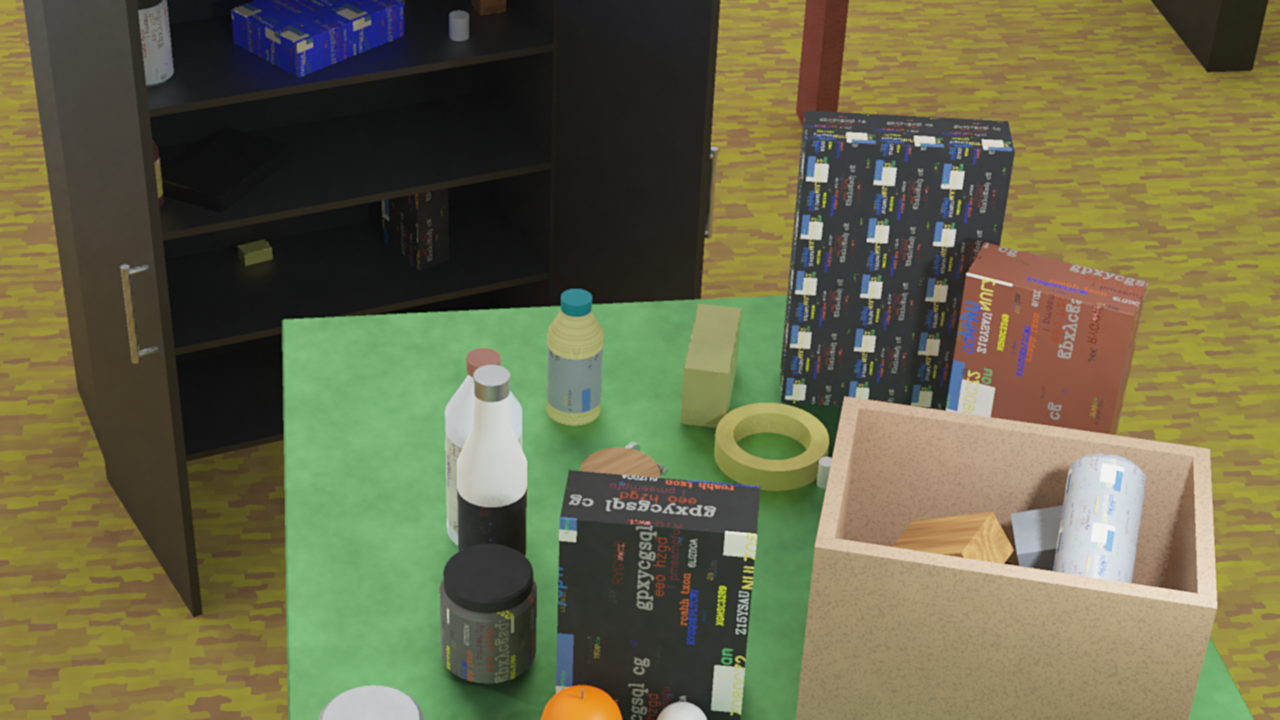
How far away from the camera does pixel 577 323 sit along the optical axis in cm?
202.9

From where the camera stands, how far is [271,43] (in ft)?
10.116

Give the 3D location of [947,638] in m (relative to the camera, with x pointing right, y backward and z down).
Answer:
(0.237, -1.629, 0.215)

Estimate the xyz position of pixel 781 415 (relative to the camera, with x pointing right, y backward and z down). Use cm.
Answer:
(13.9, -207.4, 5.5)

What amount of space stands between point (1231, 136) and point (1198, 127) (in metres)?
0.070

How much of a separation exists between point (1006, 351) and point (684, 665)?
1.490 feet

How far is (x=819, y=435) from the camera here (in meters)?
2.047

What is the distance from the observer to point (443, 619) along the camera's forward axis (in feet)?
5.785

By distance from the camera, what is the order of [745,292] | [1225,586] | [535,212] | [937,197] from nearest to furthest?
[937,197]
[1225,586]
[535,212]
[745,292]

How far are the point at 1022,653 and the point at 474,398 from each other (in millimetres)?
494

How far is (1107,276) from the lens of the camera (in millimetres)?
1916

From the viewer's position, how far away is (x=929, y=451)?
1.764 meters

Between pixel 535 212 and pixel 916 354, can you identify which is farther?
pixel 535 212

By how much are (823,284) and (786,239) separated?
1.914 meters

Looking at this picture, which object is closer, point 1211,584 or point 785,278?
point 1211,584

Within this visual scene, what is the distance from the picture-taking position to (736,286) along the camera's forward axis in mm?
3813

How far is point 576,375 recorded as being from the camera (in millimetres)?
2051
